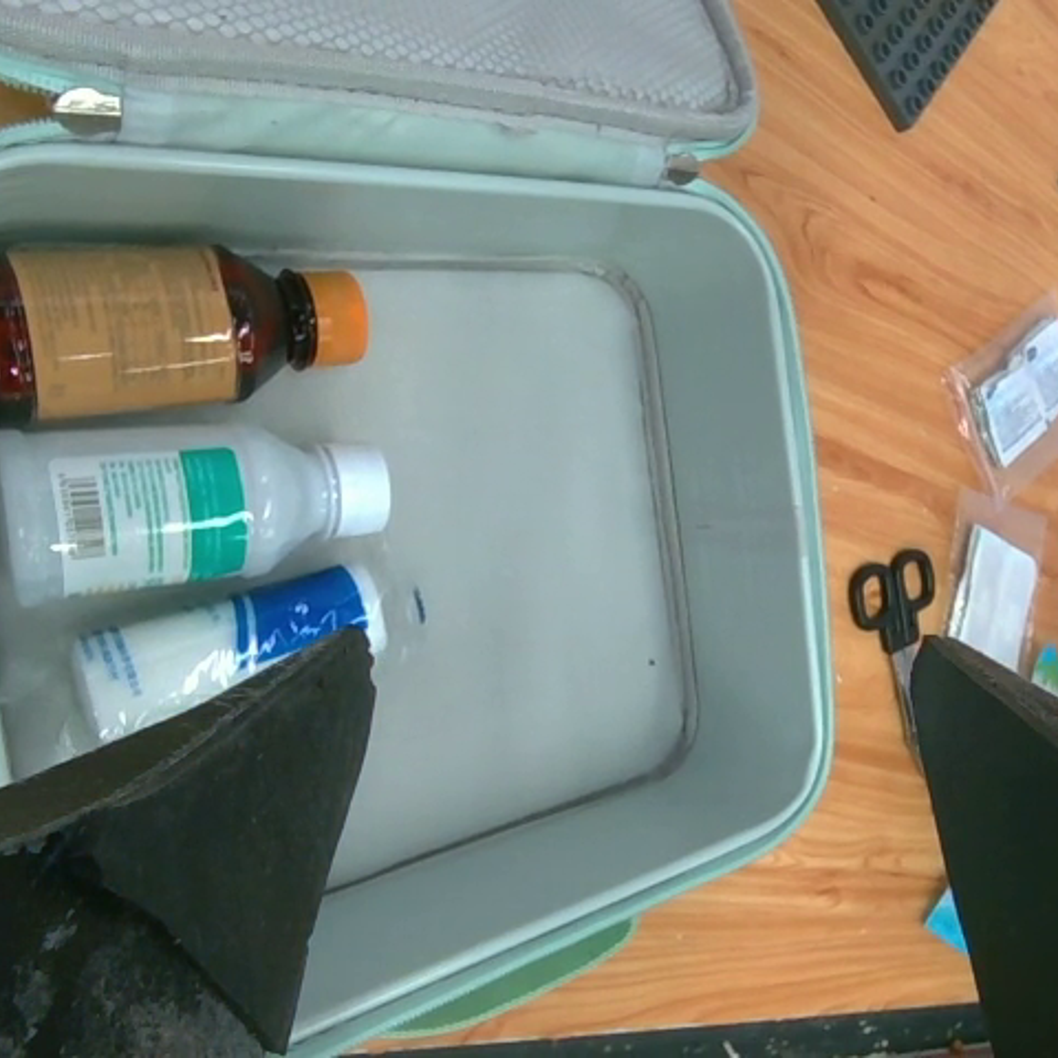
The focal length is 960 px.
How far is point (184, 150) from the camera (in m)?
0.22
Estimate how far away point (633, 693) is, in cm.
38.2
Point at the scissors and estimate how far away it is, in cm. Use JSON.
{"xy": [882, 600], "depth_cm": 48.2}
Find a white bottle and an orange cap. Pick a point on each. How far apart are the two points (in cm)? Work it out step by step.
White bottle: at (155, 505), depth ~ 24.2 cm
Orange cap: at (338, 296), depth ~ 27.9 cm
Offset across the image ~ 7.2 cm
Depth offset = 27.9 - 24.2 = 3.7 cm
Total distance = sqrt(offset across the image**2 + depth offset**2) = sqrt(7.2**2 + 3.7**2) = 8.1 cm
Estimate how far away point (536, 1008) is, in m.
0.36
